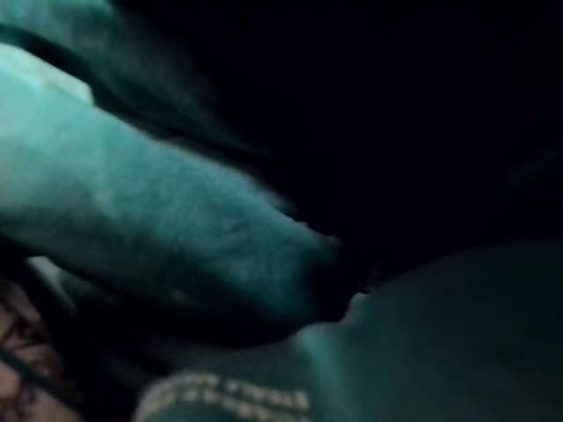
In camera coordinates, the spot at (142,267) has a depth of 0.07 meters.
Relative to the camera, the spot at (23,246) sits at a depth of 0.07 meters.
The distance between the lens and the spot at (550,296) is 0.06 meters.
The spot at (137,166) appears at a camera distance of 0.07 meters.
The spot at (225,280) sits 0.07 meters from the camera.
